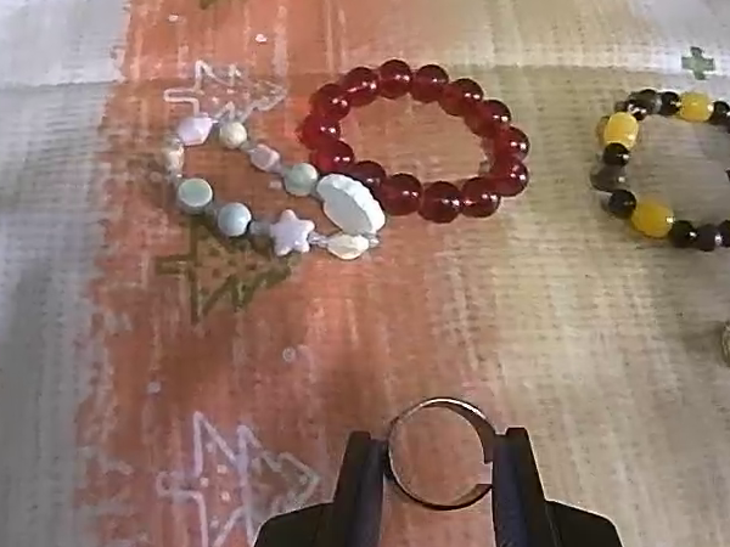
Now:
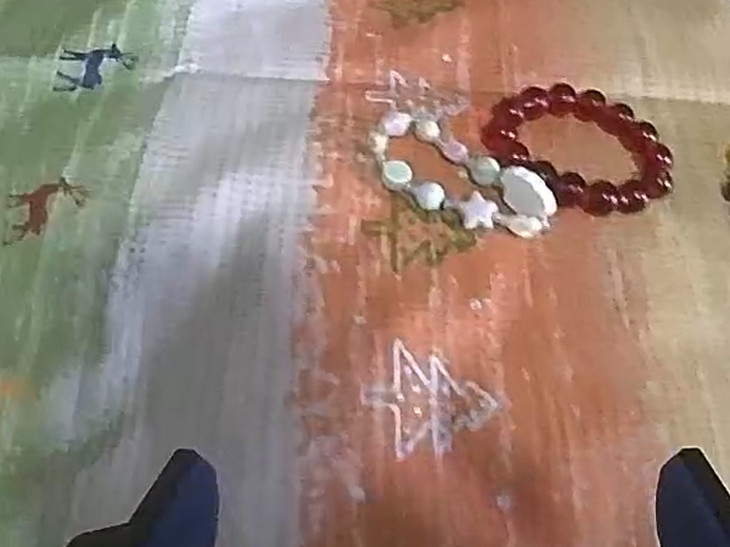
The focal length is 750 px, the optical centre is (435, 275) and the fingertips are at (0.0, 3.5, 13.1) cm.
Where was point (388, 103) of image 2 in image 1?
[190, 104]
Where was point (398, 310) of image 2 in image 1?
[198, 372]
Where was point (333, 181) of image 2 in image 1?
[121, 211]
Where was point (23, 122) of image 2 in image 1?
out of view
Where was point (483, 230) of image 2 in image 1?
[298, 256]
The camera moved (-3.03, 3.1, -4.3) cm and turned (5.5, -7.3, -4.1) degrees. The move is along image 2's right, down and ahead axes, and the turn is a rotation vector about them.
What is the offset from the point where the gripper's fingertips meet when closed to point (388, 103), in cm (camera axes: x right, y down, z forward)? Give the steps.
In image 1: (190, 104)
Lens distortion: too large to triangulate
Estimated depth ≈ 30.2 cm
Right of the camera = (x - centre x) * depth / focal length = (388 - 435) * 30.2 / 750 = -1.9 cm
Down from the camera = (y - centre y) * depth / focal length = (103 - 275) * 30.2 / 750 = -6.9 cm
From the fingertips = (right, down, depth) - fingertips = (-1.9, -6.9, 30.2) - (0.0, 3.5, 13.1) = (-1.9, -10.4, 17.1) cm
Between the fingers? no
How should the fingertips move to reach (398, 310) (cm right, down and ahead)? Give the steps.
In image 1: (198, 372)
Lens distortion: small
Corrected for the turn = (198, 372) rotated by (-5.5, 7.3, 4.1) degrees = (288, 428)
Parallax in y = 428 - 310 = 118 px
Pixels from centre = 428 - 275 = 153 px
Depth = (focal length * move down - pixels from centre * move ahead) / parallax = (750 * 3.1 - 153 * (-4.3)) / 118 = (2325 - (-657.9)) / 118 = 2982.9 / 118 = 25.3 cm
Right of the camera = (x - centre x) * depth / focal length = (398 - 435) * 25.3 / 750 = -1.2 cm
Down from the camera = (y - centre y) * depth / focal length = (310 - 275) * 25.3 / 750 = 1.2 cm
From the fingertips = (right, down, depth) - fingertips = (-1.2, 1.2, 25.3) - (0.0, 3.5, 13.1) = (-1.2, -2.3, 12.2) cm
Between the fingers? no
